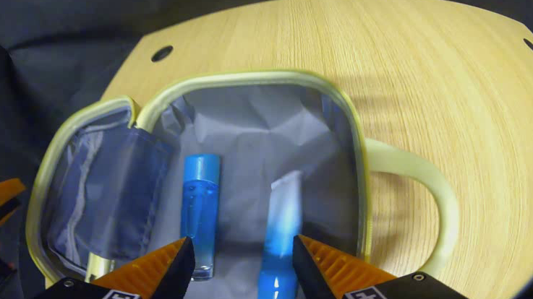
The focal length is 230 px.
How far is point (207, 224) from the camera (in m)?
0.209
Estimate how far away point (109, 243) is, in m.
0.182
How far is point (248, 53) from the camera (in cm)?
33.0
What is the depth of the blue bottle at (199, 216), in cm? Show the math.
Actual size ≈ 3.6 cm
Opposite edges: (180, 216), (217, 217)
Apparent size = √((217 - 180)² + (217 - 216)²) = 37 px
Depth = focal length × actual size / apparent size = 230 × 3.6 / 37 = 22.4 cm
